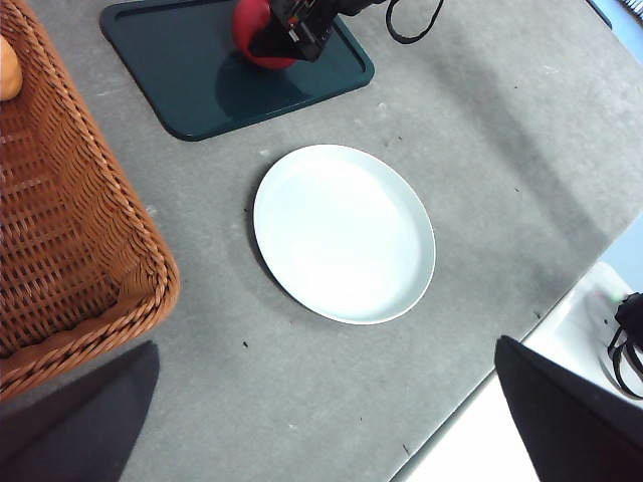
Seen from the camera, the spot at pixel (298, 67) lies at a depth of 20.3 in.
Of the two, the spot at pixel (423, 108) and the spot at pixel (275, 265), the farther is the spot at pixel (423, 108).
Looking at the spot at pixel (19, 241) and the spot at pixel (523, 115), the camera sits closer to the spot at pixel (19, 241).
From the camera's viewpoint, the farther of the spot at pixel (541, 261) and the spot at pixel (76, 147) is the spot at pixel (541, 261).
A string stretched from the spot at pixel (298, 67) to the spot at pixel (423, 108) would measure 6.5 in.
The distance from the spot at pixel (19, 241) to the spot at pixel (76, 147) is 3.1 in.
